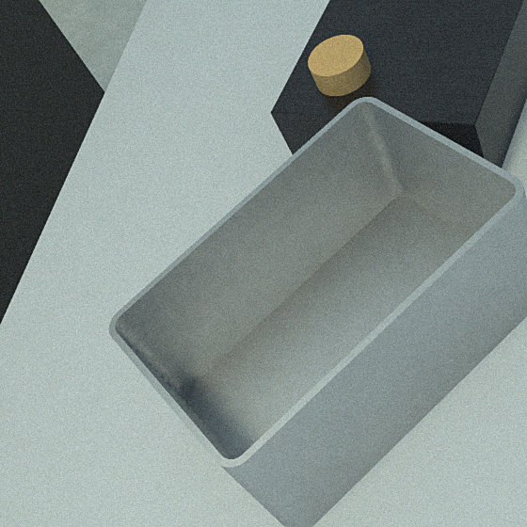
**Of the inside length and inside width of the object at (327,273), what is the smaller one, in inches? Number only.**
4

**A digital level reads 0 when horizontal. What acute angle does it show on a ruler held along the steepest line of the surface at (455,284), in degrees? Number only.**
90

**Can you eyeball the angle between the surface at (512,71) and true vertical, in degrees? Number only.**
0

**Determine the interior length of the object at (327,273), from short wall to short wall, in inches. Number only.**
7

